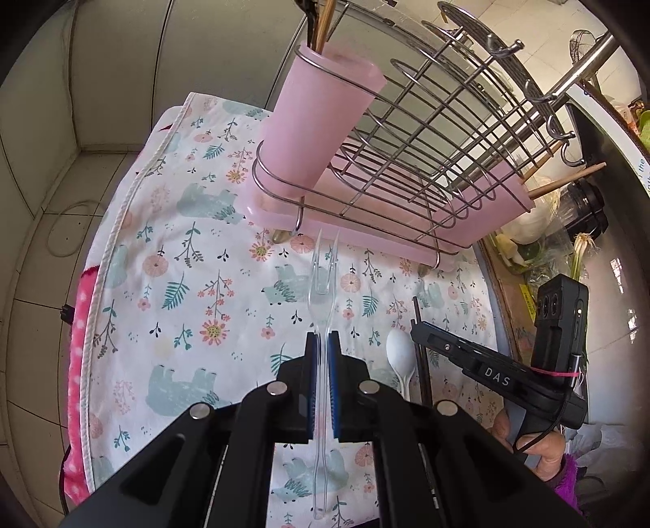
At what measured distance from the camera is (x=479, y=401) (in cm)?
26.1

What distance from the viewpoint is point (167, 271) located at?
0.571 feet

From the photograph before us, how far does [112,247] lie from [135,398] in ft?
0.391

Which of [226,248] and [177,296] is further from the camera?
[226,248]

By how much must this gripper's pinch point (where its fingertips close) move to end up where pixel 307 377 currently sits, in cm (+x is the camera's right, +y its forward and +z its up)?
(-0.6, -4.2, -0.3)

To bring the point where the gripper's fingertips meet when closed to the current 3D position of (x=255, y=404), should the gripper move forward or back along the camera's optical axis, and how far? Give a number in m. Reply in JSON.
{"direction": "back", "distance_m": 0.060}

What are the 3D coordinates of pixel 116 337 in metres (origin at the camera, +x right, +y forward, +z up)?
(-0.153, 0.135, -0.045)

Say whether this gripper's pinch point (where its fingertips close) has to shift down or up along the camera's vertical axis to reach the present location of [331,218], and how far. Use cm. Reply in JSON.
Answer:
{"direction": "up", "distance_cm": 8.8}

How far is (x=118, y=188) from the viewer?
0.174 meters

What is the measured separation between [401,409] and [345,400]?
0.77 inches

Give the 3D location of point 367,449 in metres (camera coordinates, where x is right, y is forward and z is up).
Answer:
(0.040, 0.179, -0.152)

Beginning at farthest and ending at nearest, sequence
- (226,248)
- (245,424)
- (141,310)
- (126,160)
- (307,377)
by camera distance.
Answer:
(126,160), (226,248), (141,310), (307,377), (245,424)

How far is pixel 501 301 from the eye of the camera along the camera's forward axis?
1.148 feet

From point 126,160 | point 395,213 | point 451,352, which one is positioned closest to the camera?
point 451,352

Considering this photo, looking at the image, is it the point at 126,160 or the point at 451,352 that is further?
the point at 126,160

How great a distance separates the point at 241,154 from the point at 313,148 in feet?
0.451

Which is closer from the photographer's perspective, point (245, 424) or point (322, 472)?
point (245, 424)

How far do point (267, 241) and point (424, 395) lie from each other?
0.735 ft

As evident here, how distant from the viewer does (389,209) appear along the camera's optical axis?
263mm

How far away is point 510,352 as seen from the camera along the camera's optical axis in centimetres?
31.5

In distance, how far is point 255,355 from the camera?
0.183 meters

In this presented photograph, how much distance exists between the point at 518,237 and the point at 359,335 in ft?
1.210

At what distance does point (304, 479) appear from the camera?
145 millimetres

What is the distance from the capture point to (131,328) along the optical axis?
0.474 feet

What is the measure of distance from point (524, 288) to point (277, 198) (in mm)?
527

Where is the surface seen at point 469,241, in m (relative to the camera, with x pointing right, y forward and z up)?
(0.175, 0.259, 0.042)

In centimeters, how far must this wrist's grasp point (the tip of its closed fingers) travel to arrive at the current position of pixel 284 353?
7.6
